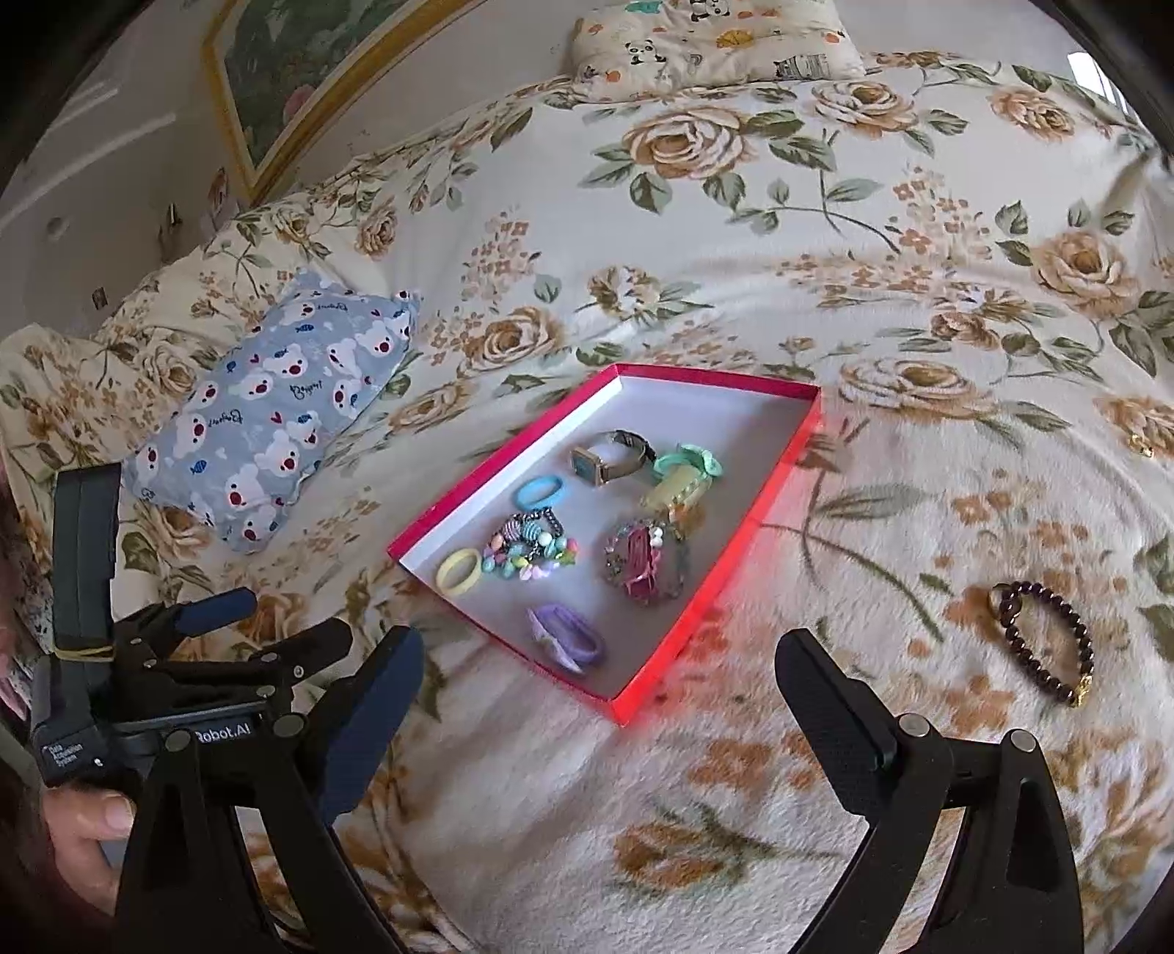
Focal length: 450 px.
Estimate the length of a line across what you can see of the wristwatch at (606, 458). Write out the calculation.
True size ≈ 6.5 cm
Edge pixels: (574, 472), (646, 441)
Size in the image = √((646 - 574)² + (472 - 441)²) = 78 px
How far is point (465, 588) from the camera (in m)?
0.294
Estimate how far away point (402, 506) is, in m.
0.431
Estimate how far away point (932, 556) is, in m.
0.200
